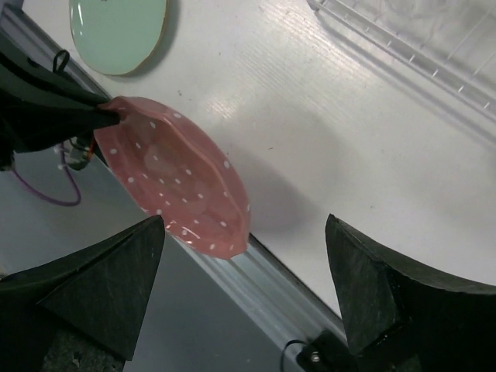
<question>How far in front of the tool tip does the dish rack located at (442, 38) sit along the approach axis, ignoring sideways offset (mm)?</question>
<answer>236 millimetres</answer>
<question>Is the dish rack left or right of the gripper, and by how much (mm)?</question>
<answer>198 millimetres right</answer>
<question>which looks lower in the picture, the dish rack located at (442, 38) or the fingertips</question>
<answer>the fingertips</answer>
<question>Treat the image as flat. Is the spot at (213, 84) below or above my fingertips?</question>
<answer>above</answer>
